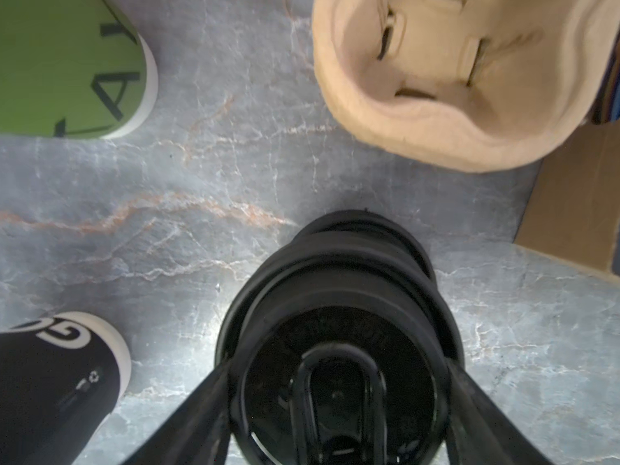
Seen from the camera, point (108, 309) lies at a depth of 175 millimetres.
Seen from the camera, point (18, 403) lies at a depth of 119 millimetres.
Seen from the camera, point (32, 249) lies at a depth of 172 millimetres.
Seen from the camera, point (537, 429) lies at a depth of 174 millimetres.
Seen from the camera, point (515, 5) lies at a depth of 111 millimetres.
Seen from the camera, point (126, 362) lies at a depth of 173 millimetres.
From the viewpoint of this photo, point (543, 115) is 95 millimetres away.
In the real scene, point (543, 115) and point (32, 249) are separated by 260 millimetres, point to point.
